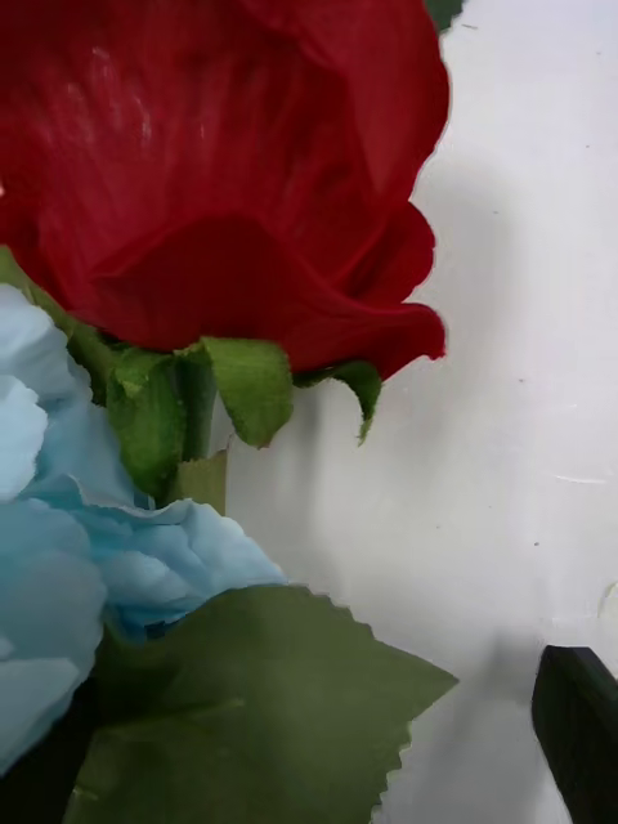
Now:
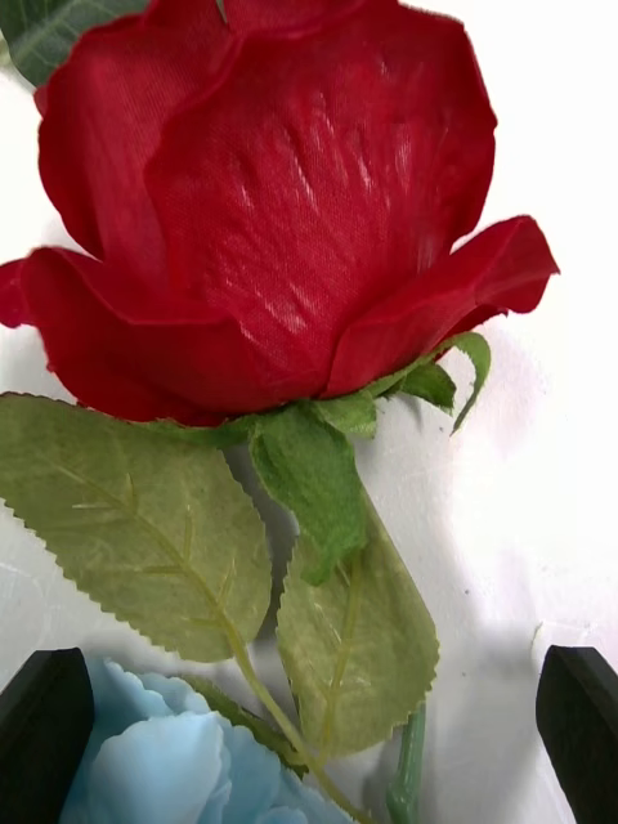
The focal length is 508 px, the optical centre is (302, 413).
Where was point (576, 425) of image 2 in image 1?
out of view
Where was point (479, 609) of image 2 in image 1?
[549, 561]
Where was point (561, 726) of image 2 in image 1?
on the gripper
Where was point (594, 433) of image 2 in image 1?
out of view
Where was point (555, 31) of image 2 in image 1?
out of view
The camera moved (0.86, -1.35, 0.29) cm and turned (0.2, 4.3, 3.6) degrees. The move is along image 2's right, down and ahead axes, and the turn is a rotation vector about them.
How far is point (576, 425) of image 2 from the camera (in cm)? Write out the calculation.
In image 1: out of view, so can't triangulate
Depth: about 11.8 cm
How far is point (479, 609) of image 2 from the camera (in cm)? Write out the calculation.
In image 1: (549, 561)
Lens distortion: small
Without the rotation = (549, 561) rotated by (-0.2, -4.3, -3.6) degrees = (512, 544)
Shift in y = 544 - 609 = -65 px
Pixels from centre = 544 - 413 = 131 px
Depth = (focal length * move down - pixels from centre * move ahead) / shift = (508 * (-1.35) - 131 * 0.29) / (-65) = (-685.8 - 37.99) / (-65) = -723.79 / (-65) = 11.1 cm
